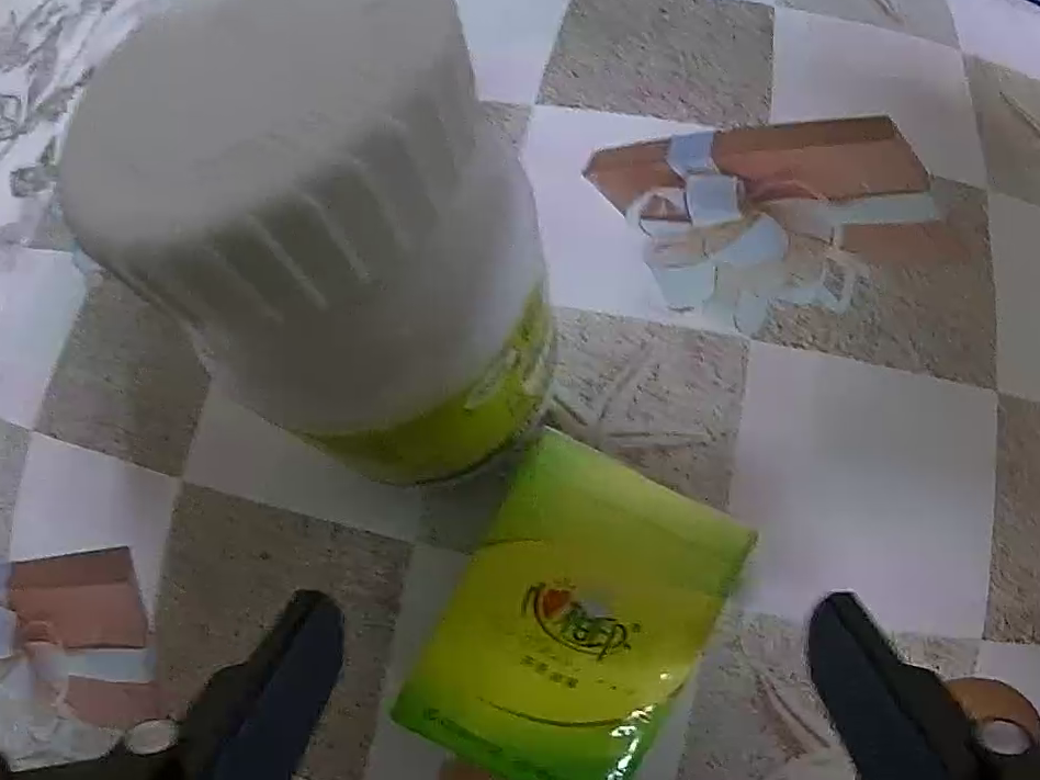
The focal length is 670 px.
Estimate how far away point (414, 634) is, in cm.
14.0
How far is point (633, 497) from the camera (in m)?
0.12
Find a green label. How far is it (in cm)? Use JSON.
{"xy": [448, 440], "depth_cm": 11.1}
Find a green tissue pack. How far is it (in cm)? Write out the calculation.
Position in the image: (581, 613)
Edge pixels: (466, 569), (683, 683)
Apparent span = √((683 − 466)² + (683 − 569)²) = 245 px
Real span ≈ 4.5 cm
Depth = focal length × real span ÷ apparent span = 670 × 4.5 ÷ 245 = 12.3 cm
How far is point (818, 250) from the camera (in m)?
0.16
